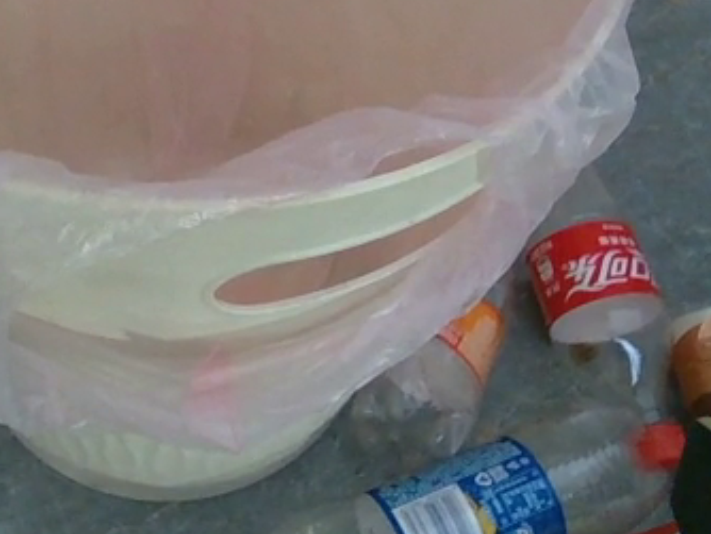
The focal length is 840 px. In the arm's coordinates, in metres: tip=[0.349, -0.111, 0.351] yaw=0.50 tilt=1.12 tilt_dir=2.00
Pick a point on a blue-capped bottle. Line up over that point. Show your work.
Blue-capped bottle: at (475, 515)
Where the gripper would land: below the picture
Gap right in the picture ≈ 0.128 m
Gap up in the picture ≈ 0.070 m
Picture right, in the arm's axes = (cos(yaw), sin(yaw)) = (cos(0.50), sin(0.50)) = (0.878, 0.479)
Picture up, in the arm's axes = (-sin(yaw), cos(yaw)) = (-0.479, 0.878)
Move = gap right × picture right + gap up × picture up = 0.128 × (0.878, 0.479) + 0.070 × (-0.479, 0.878) = (0.079, 0.123) m
Target = tip + move = (0.349, -0.111) + (0.079, 0.123) = (0.428, 0.012) m
Length of the move = √(0.079² + 0.123²) = 0.146 m
Lined up before moving (within 0.02 m)? 0.146 ≥ 0.02, so no
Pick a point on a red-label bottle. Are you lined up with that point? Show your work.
Red-label bottle: at (592, 277)
Where the gripper would land: below the picture
Gap right in the picture ≈ 0.212 m
Gap up in the picture ≈ 0.193 m
Picture right, in the arm's axes = (cos(yaw), sin(yaw)) = (cos(0.50), sin(0.50)) = (0.878, 0.479)
Picture up, in the arm's axes = (-sin(yaw), cos(yaw)) = (-0.479, 0.878)
Move = gap right × picture right + gap up × picture up = 0.212 × (0.878, 0.479) + 0.193 × (-0.479, 0.878) = (0.094, 0.271) m
Target = tip + move = (0.349, -0.111) + (0.094, 0.271) = (0.443, 0.160) m
Length of the move = √(0.094² + 0.271²) = 0.287 m
Lined up (within 0.02 m)? 0.287 ≥ 0.02, so no
